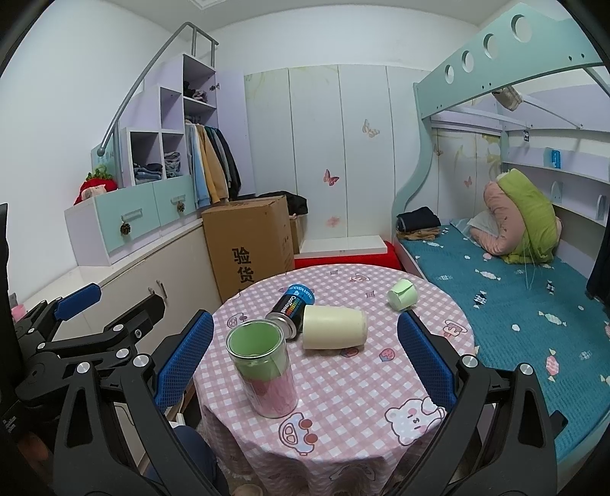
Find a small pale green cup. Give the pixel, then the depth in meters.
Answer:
(401,294), 0.442 meters

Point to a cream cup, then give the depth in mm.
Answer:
[334,327], 358 mm

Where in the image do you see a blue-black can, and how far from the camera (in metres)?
(288, 311), 0.414 metres

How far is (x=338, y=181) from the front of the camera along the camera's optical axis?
5.932ft

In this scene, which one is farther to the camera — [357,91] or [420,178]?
[420,178]

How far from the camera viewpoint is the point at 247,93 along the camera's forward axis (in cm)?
161.4

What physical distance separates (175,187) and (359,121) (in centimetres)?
139.8

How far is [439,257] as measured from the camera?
128.4cm

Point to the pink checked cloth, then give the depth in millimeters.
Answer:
[343, 389], 300 millimeters

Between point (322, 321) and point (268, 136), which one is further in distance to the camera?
point (268, 136)

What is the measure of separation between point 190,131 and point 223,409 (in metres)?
1.52

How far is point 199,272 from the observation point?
48.88 inches

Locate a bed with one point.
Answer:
(514, 305)

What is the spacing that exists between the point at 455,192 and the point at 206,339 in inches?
84.16

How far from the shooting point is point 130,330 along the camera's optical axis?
0.10 meters

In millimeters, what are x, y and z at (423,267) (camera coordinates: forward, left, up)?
(1210, -670, -124)

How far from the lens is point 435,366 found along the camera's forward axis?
0.07m

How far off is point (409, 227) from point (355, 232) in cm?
48.6

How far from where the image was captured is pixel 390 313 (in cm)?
46.1

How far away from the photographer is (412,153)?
64.75 inches

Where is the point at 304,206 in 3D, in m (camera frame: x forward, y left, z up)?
(1.777, 0.007, 0.299)
